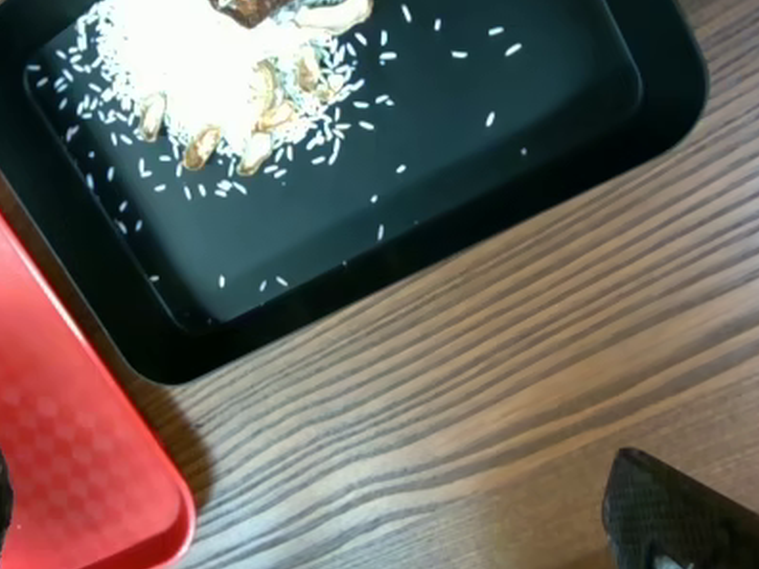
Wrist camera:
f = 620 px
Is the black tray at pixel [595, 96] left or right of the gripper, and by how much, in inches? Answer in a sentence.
With respect to the gripper tips, the lateral displacement of the black tray at pixel [595, 96] is 4.7 inches to the right.
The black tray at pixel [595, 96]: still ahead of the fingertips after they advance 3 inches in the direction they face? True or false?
True.
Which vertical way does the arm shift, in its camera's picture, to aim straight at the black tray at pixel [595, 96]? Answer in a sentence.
To line up on the black tray at pixel [595, 96], the camera view shows the gripper should go up.
